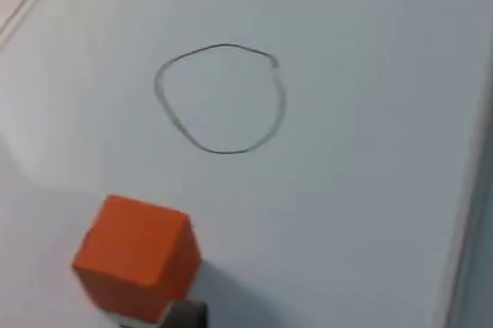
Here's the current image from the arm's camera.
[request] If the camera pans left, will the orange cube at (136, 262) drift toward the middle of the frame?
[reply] yes
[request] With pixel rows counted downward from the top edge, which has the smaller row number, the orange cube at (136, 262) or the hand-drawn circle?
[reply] the hand-drawn circle
